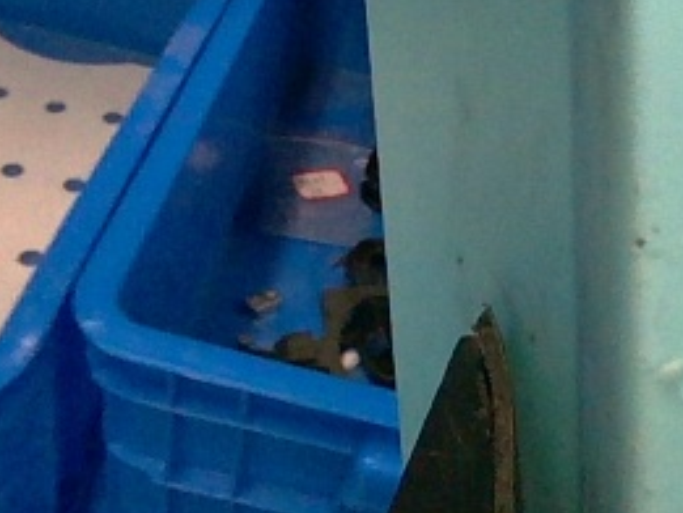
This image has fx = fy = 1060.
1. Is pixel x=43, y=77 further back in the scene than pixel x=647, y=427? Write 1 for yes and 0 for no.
1
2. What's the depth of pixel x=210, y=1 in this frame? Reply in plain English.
About 57.3 centimeters.
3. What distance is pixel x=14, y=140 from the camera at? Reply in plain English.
Maybe 66.9 centimeters.
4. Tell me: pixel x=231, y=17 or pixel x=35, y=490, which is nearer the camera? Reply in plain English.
Pixel x=35, y=490 is closest.
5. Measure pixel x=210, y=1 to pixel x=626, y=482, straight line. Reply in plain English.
~53.7 centimeters
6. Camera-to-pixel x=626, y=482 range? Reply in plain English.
6.6 centimeters or so.
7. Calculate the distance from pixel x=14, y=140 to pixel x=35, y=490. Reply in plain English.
My estimate is 29.0 centimeters.
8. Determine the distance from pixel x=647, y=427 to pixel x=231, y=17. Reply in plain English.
Just about 52.9 centimeters.
